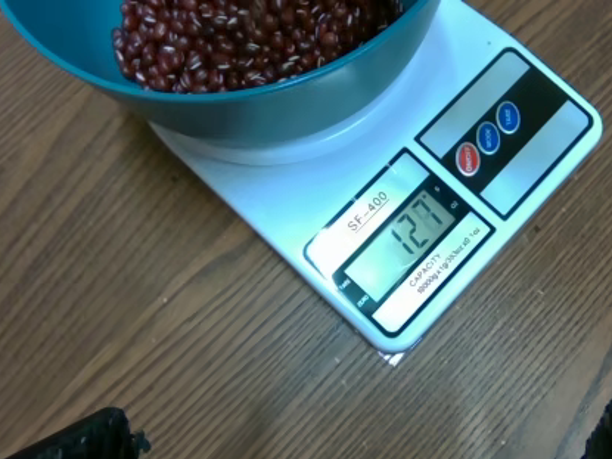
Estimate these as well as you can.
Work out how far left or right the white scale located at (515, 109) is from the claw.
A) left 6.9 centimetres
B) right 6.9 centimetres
B
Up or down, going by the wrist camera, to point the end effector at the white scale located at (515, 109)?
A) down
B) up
B
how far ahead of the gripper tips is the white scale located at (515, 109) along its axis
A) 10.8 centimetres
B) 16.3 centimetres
B
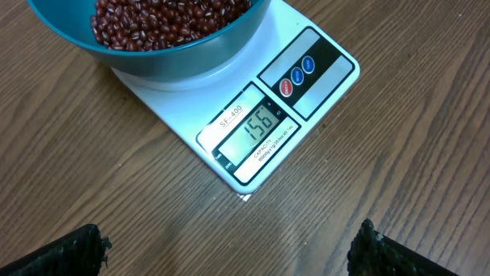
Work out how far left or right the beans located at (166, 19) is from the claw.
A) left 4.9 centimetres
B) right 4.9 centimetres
A
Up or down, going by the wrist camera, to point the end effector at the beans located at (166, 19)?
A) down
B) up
B
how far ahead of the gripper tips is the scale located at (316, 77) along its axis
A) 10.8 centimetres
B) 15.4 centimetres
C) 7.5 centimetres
B
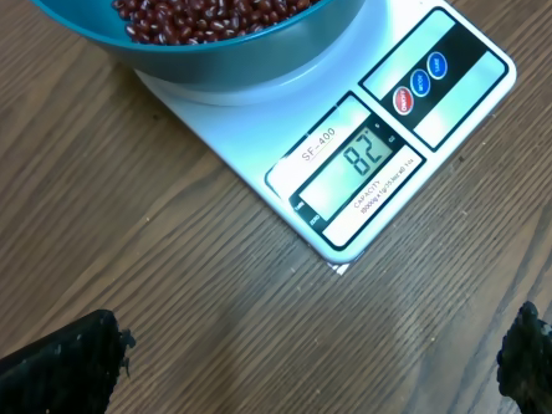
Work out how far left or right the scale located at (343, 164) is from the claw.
Right 1.3 centimetres
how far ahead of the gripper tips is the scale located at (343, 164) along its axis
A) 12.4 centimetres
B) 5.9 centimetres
A
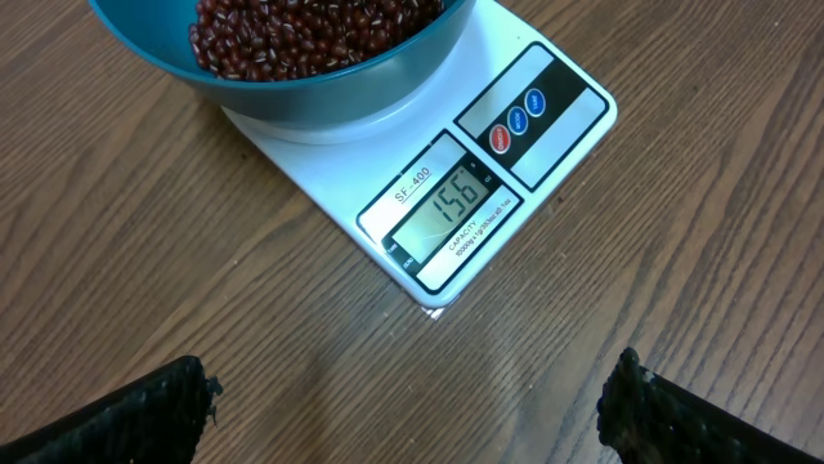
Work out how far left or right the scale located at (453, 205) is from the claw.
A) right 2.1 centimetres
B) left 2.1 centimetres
A
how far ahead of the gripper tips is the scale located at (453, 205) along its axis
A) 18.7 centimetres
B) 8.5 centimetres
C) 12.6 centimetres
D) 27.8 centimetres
C
